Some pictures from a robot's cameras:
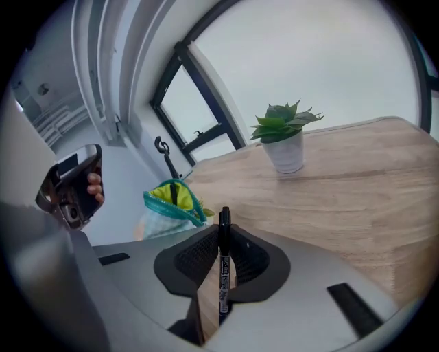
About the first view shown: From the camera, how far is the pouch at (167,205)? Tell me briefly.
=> The depth of the pouch at (167,205) is 0.125 m.
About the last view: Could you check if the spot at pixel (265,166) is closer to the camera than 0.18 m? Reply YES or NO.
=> NO
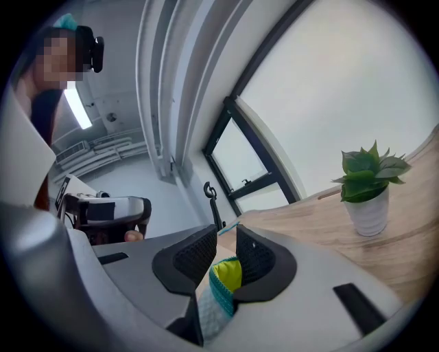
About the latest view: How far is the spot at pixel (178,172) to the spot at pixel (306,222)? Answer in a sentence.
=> The segment joining the spot at pixel (178,172) and the spot at pixel (306,222) has a length of 2.219 m.
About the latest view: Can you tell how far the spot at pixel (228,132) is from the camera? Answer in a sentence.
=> The spot at pixel (228,132) is at a depth of 1.177 m.
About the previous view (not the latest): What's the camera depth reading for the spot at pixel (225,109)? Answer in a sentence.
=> The z-distance from the camera to the spot at pixel (225,109) is 0.790 m.
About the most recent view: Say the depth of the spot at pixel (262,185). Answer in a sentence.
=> Relative to the camera, the spot at pixel (262,185) sits at a depth of 1.002 m.
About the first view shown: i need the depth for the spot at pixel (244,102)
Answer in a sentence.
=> From the lens, the spot at pixel (244,102) is about 0.729 m away.
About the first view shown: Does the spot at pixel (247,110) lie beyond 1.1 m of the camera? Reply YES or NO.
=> NO
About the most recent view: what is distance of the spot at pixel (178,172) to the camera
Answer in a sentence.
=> The spot at pixel (178,172) lies at roughly 2.110 m from the camera.
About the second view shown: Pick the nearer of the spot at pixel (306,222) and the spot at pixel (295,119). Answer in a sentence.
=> Between the spot at pixel (306,222) and the spot at pixel (295,119), the one closer to the camera is the spot at pixel (306,222).
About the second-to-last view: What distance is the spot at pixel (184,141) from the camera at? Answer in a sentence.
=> The estimated depth of the spot at pixel (184,141) from the camera is 1.443 m.
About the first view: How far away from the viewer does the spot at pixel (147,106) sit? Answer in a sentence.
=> From the lens, the spot at pixel (147,106) is about 1.129 m away.
